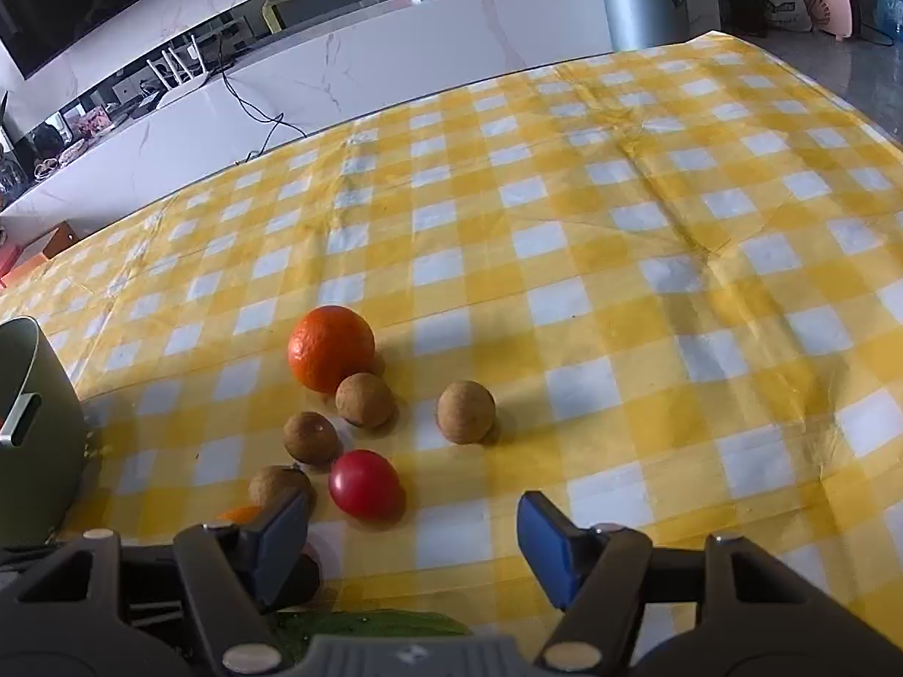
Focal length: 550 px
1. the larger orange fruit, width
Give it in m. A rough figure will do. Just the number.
0.04
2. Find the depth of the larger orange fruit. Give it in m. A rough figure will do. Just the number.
0.25
